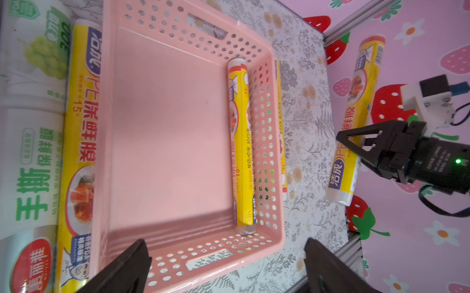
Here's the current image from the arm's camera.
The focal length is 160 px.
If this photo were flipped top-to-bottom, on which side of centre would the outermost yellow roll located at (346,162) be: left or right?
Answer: right
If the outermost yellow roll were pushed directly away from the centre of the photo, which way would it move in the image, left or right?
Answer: right
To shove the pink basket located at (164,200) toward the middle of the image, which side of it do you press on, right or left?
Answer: left
